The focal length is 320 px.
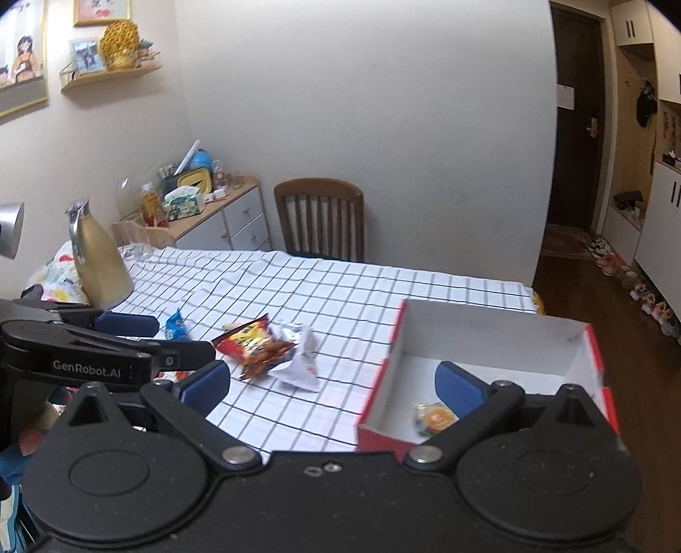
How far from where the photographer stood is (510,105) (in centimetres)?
91.7

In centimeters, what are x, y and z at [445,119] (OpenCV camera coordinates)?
(42.8, -65.7, 104.0)

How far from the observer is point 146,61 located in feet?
2.853

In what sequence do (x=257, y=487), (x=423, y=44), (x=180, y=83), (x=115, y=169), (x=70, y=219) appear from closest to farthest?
1. (x=257, y=487)
2. (x=70, y=219)
3. (x=423, y=44)
4. (x=115, y=169)
5. (x=180, y=83)

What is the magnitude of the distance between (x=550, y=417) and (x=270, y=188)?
1506 mm

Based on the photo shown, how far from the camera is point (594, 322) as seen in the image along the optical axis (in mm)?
1454

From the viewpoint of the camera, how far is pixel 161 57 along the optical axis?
1.018 metres

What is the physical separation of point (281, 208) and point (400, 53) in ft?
2.863

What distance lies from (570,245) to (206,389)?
117.15 inches

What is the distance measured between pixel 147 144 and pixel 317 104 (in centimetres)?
76.3

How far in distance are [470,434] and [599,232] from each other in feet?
10.789

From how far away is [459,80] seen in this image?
0.932 meters

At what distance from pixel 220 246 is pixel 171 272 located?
0.414 metres

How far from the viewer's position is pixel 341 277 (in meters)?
0.697

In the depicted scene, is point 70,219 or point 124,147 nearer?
point 70,219

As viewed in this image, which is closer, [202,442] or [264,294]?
[202,442]

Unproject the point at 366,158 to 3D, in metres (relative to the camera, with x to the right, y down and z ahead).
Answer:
(0.131, -0.543, 1.231)

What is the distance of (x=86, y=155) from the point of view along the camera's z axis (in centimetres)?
83.4

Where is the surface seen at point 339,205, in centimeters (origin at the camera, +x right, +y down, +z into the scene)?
(2.3, -36.3, 132.5)

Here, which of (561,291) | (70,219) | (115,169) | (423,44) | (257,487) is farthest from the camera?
(561,291)

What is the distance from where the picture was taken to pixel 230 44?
1051mm

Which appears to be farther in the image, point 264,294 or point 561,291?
point 561,291

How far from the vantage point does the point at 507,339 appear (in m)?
0.405
